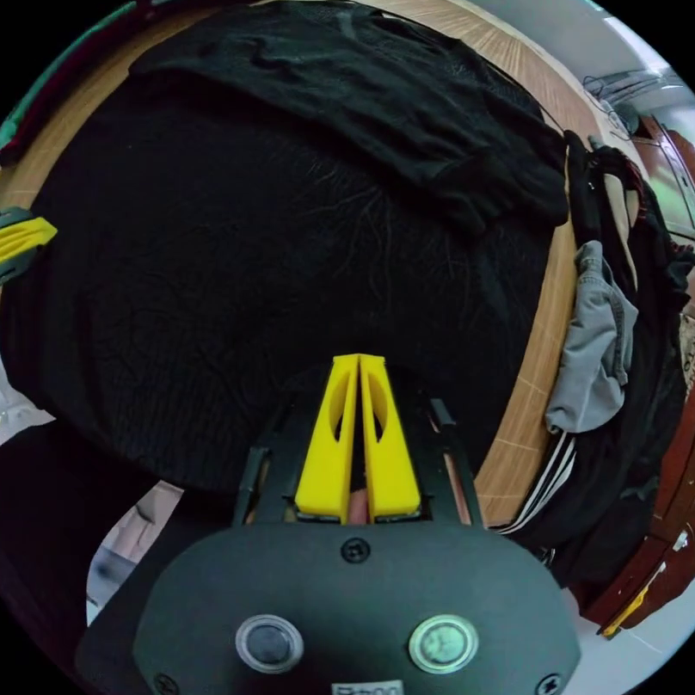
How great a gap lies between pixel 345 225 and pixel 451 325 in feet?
0.325

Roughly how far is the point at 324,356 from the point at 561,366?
234mm

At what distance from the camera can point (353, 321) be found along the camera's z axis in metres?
0.148

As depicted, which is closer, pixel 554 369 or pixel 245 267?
pixel 245 267

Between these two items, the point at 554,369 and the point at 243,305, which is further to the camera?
the point at 554,369

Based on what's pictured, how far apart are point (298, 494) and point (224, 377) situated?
0.324 ft

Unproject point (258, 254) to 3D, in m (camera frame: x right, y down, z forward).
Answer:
(-0.054, -0.057, 0.135)

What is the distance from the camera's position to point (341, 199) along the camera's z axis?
14.4 centimetres

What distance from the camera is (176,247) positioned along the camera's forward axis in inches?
4.94

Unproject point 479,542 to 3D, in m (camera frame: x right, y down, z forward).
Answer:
(0.030, 0.044, 0.038)

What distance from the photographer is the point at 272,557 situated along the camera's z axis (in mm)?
39

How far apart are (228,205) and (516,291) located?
22.6 cm

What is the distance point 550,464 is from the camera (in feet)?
0.607

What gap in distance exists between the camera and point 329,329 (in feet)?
0.475

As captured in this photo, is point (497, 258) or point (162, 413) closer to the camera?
point (162, 413)

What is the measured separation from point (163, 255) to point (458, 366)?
0.216m

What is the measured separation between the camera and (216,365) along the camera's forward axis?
132 mm

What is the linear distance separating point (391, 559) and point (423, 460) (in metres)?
0.032

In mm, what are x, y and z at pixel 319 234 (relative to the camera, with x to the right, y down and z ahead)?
(-18, -71, 143)

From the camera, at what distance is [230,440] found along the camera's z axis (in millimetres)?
133

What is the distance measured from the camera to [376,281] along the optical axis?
0.151 meters
